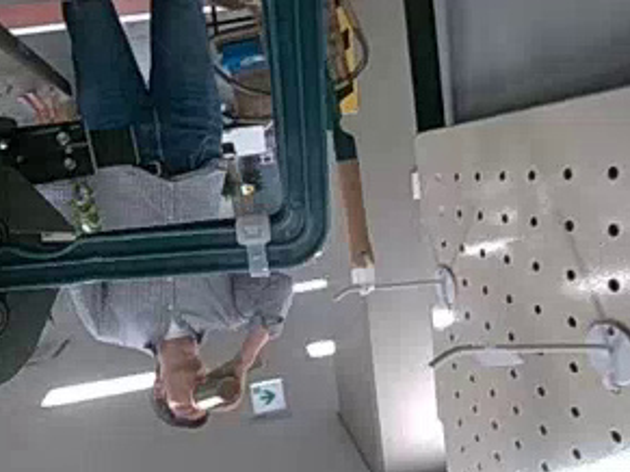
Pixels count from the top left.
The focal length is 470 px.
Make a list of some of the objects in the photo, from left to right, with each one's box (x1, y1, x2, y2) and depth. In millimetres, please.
- ceiling light: [41, 370, 156, 407], 3660 mm
- ceiling light: [305, 340, 336, 359], 3500 mm
- metal pegboard hook: [333, 266, 457, 307], 417 mm

